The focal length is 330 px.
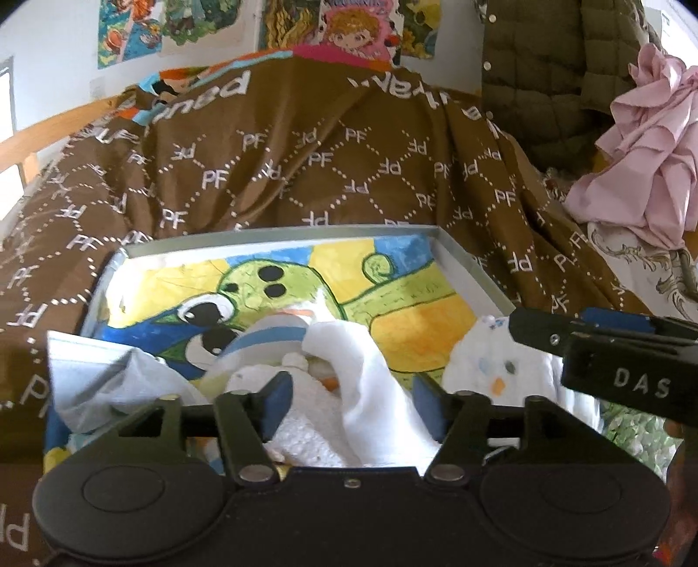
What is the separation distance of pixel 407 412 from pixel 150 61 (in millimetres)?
1129

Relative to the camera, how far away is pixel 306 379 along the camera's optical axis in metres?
0.19

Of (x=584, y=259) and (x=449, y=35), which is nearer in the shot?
(x=584, y=259)

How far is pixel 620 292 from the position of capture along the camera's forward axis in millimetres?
283

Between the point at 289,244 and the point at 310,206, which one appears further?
the point at 310,206

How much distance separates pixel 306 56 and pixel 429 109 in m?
0.25

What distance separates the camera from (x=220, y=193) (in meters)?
0.37

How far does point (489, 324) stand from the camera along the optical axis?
25.4 cm

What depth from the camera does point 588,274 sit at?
31.9cm

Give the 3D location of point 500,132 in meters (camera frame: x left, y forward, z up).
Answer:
(-0.288, 0.533, 0.331)

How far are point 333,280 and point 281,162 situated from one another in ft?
0.64

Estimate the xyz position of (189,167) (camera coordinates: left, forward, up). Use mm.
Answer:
(220, 372, 179)

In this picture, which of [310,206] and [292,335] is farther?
[310,206]

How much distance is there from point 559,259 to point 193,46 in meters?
1.06

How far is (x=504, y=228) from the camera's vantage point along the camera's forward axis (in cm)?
36.2

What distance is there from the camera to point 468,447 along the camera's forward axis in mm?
68

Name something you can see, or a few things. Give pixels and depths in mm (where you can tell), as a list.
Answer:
- face mask (100, 375)
- olive quilted jacket (545, 66): 488 mm
- shallow grey box (279, 238): 325 mm
- pink garment (650, 144)
- plain white cloth (375, 371): 186 mm

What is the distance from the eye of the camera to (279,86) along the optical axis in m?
0.44
